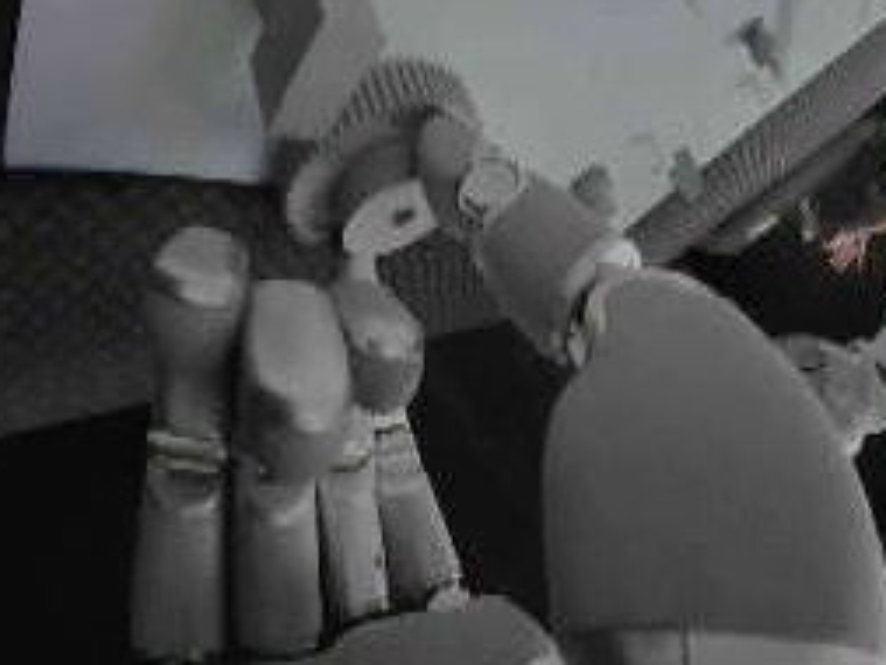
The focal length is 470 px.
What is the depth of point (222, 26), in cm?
8.0
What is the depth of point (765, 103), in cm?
28.5
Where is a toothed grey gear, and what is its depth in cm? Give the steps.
Pixel: (393, 103)
Edges: (289, 215), (451, 71)
Apparent span = sqrt((451 - 289)^2 + (215 - 71)^2) = 217 px
Actual span: about 5.5 cm
Distance from the camera = focal length * actual span / apparent span = 470 * 5.5 / 217 = 11.9 cm
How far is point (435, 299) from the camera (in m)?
0.303
